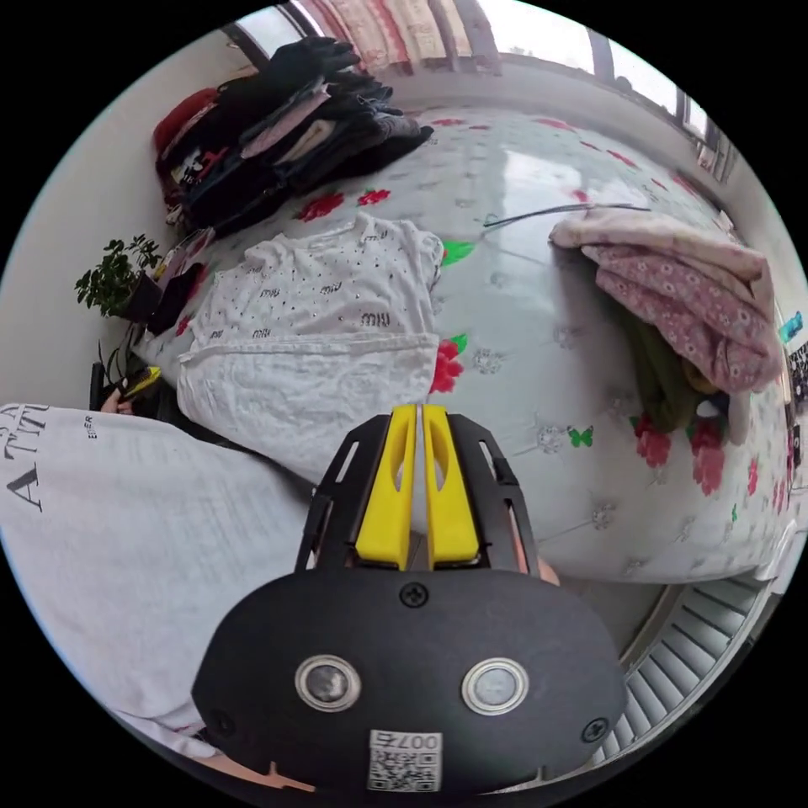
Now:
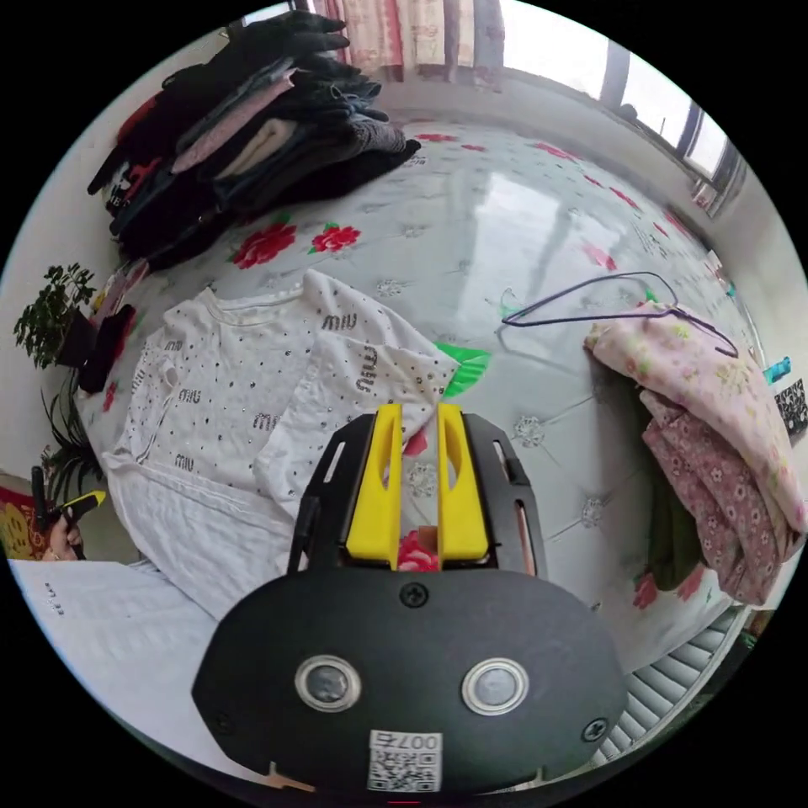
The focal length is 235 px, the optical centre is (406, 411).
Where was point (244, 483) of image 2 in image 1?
[311, 328]
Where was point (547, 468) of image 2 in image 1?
[520, 303]
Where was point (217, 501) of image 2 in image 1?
[286, 346]
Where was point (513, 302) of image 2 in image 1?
[495, 220]
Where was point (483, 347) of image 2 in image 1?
[469, 240]
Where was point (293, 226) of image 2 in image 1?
[341, 193]
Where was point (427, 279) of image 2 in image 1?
[436, 212]
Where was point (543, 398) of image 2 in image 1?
[514, 266]
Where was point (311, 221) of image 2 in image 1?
[354, 189]
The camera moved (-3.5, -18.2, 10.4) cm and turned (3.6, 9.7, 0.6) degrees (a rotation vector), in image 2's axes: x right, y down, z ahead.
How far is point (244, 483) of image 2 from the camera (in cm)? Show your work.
Match in image 1: (311, 328)
Lens distortion: too large to triangulate
Depth ≈ 20.7 cm
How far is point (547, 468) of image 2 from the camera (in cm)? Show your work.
Match in image 1: (520, 303)
Lens distortion: too large to triangulate
Depth ≈ 20.0 cm
